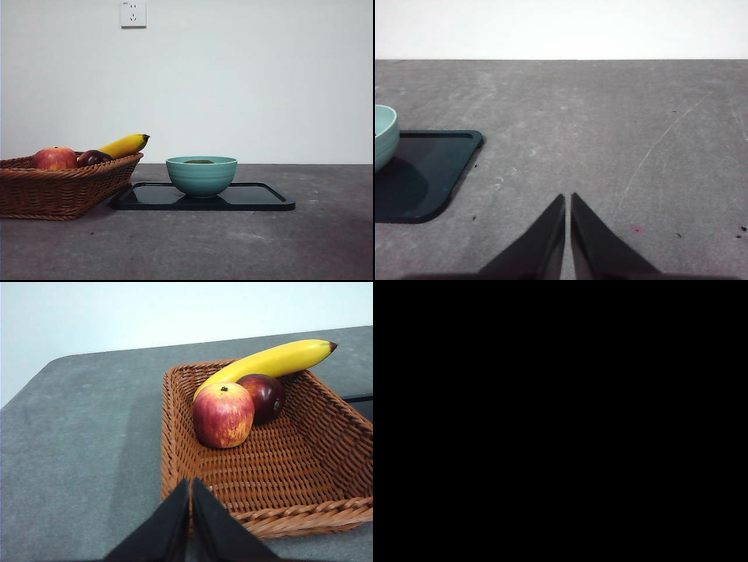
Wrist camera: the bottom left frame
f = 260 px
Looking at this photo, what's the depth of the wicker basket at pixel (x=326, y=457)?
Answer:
279mm.
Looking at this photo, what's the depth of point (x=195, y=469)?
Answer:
272mm.
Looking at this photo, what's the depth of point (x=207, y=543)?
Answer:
81mm.
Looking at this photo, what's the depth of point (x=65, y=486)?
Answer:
290mm.
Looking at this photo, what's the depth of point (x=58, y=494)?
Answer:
281mm.
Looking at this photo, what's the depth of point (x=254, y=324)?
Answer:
689mm.
